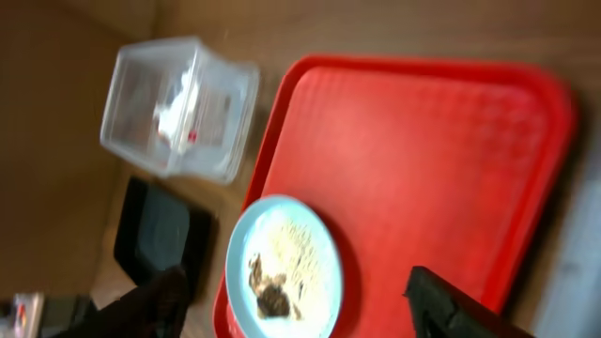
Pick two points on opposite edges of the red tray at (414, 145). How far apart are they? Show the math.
True span ≈ 31.6 cm
Edges: (247, 192), (541, 205)
Apparent span = sqrt((541 - 247)^2 + (205 - 192)^2) = 294 px
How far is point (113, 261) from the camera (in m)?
0.726
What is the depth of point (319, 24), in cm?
39.9
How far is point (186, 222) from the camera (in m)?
0.537
